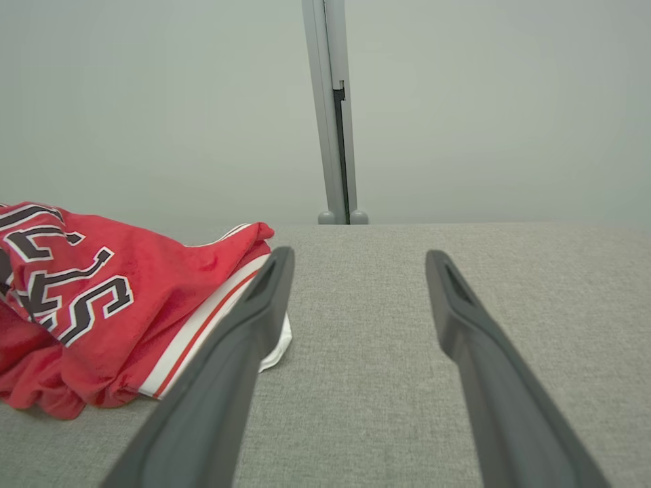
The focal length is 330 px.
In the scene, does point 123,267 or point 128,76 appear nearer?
point 123,267

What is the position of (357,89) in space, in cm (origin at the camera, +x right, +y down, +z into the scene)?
(5.9, -27.9, 58.8)

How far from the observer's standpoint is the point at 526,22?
1.586 feet

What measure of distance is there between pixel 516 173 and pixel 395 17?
1.169ft

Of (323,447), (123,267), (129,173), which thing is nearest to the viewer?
(323,447)

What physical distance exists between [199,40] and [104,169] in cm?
37.2

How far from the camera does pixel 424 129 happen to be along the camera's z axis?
23.61 inches

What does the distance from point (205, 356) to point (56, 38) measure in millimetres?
851

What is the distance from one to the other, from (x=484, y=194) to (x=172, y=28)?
0.653 meters

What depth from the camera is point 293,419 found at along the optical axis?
201 mm

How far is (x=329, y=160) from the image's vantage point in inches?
26.43

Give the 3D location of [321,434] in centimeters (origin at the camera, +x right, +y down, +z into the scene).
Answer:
(-0.2, 10.9, 19.1)

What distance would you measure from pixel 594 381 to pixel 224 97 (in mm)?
683

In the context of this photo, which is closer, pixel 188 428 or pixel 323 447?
pixel 188 428

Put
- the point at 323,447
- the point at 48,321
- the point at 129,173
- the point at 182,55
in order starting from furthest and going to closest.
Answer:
the point at 129,173 → the point at 182,55 → the point at 48,321 → the point at 323,447

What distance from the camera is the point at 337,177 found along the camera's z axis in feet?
2.257

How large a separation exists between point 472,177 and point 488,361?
0.635 metres

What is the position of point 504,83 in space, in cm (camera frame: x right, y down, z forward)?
(30.9, -27.9, 53.3)

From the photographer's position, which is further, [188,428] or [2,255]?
[2,255]

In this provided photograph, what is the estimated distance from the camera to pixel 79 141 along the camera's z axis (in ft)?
2.461

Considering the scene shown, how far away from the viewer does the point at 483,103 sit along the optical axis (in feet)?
1.824

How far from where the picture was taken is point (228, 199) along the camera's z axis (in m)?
0.755

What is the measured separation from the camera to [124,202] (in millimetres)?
810
